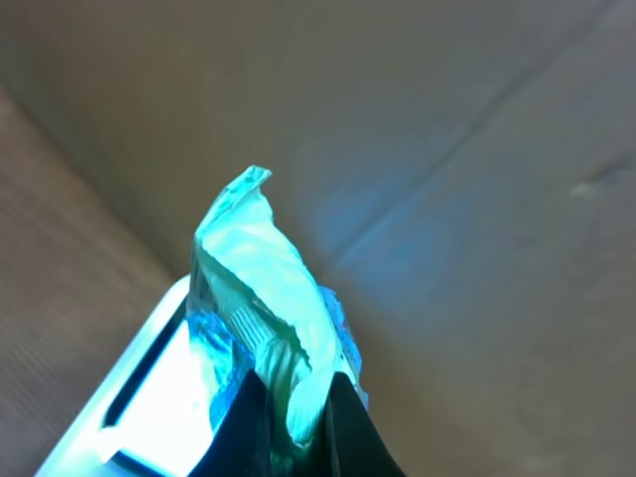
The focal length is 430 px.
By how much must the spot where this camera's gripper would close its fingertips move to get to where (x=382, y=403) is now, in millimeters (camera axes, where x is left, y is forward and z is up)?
(-40, 161, -64)

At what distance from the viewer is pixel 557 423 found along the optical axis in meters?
0.202

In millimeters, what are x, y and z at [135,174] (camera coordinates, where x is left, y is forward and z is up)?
(126, 294, 44)

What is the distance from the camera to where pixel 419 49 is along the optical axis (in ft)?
0.564

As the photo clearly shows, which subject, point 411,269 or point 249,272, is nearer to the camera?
point 249,272

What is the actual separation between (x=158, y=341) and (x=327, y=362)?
0.396 feet

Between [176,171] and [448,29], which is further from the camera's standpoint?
[176,171]

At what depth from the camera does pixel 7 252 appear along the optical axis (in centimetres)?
24.7

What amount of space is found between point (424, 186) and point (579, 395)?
116mm

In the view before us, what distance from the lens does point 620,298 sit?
0.168m

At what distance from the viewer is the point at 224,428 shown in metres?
0.066

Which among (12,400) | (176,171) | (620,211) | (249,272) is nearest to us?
(249,272)

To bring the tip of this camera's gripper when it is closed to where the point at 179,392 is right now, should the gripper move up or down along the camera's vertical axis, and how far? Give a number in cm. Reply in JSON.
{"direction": "down", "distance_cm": 3.0}

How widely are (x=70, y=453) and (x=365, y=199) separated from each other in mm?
160

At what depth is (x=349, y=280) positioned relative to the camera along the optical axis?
23.5 centimetres

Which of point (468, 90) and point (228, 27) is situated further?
point (228, 27)

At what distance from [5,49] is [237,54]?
0.224m

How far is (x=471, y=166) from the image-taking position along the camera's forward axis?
0.587 ft

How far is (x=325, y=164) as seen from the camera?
0.707 ft

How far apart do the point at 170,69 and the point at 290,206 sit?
0.107 m

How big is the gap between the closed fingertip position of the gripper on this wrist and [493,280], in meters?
0.127

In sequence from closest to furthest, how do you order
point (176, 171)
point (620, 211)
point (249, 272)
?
1. point (249, 272)
2. point (620, 211)
3. point (176, 171)

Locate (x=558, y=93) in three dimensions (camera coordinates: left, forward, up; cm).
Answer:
(-8.6, 15.3, 5.2)

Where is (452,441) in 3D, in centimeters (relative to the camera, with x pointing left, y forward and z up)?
(-7.5, 23.9, -11.3)

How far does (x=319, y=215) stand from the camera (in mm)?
229

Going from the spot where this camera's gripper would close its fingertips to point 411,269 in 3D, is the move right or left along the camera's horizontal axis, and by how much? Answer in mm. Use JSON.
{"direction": "right", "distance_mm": 48}

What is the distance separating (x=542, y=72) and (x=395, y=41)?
5.7 cm
